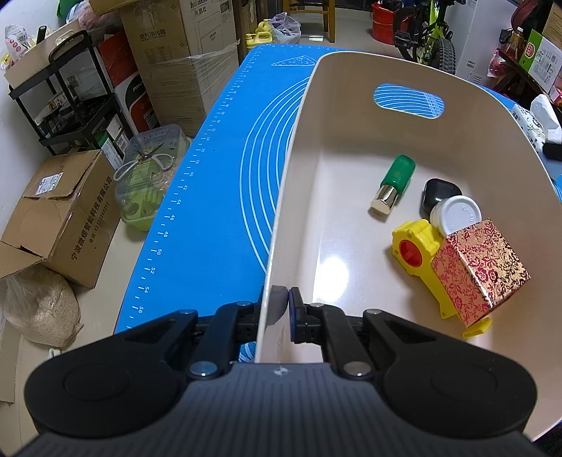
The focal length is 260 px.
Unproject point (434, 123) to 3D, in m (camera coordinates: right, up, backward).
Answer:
(0.169, 0.117, -0.241)

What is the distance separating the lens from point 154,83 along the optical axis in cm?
77.5

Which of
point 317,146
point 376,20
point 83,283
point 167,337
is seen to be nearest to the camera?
point 167,337

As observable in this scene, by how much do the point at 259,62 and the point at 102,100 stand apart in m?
0.677

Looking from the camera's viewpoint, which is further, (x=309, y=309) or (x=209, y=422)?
(x=309, y=309)

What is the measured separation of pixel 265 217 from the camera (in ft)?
0.825

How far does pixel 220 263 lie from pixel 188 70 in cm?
79.0

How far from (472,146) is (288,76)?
31.3cm

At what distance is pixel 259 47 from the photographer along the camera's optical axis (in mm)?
475

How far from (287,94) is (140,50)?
27.44 inches

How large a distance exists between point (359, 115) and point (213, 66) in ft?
2.585

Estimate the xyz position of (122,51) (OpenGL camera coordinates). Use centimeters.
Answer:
(-56.4, 62.6, -63.6)

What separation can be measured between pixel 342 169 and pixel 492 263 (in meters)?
0.186

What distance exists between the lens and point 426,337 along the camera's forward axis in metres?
0.068

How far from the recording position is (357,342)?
7.0cm

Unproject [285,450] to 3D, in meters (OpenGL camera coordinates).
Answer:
(0.001, -0.040, -0.035)

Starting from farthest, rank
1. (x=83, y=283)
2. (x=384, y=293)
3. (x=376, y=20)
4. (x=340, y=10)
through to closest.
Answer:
(x=340, y=10)
(x=376, y=20)
(x=83, y=283)
(x=384, y=293)

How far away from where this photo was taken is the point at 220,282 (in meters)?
0.219

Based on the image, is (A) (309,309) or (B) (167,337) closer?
(B) (167,337)

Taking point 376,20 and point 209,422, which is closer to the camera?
point 209,422

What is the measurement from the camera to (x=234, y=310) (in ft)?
0.306

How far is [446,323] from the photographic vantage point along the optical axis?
186 mm

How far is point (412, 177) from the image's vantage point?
27.3 cm
